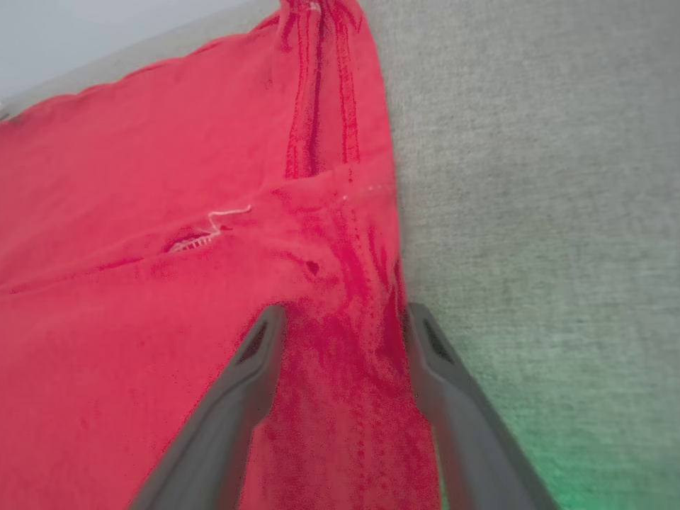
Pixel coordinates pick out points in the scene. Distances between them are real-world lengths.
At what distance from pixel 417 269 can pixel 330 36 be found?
0.13 meters

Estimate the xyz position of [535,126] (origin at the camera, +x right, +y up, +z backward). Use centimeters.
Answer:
(6.9, 4.5, -12.1)

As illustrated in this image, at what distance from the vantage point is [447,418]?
2.80 inches

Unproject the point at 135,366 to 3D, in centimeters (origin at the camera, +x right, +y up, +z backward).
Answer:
(-7.1, -3.9, -11.9)

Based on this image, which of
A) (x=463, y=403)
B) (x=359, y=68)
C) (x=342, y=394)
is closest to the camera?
(x=463, y=403)

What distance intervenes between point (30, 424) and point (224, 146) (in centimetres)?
13.0

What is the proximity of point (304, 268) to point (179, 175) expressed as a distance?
8.0 cm

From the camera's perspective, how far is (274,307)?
10.2cm

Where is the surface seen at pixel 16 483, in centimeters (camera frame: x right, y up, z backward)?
(-11.5, -8.1, -11.6)

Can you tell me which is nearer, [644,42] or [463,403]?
[463,403]

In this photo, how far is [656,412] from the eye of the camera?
0.08 m

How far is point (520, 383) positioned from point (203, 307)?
100 mm

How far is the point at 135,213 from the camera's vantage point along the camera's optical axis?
0.15 metres

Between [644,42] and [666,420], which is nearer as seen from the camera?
[666,420]

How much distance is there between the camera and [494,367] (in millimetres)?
96

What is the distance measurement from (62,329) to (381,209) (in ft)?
0.42

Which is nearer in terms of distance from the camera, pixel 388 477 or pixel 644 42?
pixel 388 477

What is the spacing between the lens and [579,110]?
119 mm

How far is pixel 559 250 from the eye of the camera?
10.3 cm

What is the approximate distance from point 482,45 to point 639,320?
0.12 m

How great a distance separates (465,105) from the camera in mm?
133

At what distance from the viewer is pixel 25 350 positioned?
13.2cm

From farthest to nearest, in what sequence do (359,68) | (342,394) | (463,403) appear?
(359,68) > (342,394) > (463,403)
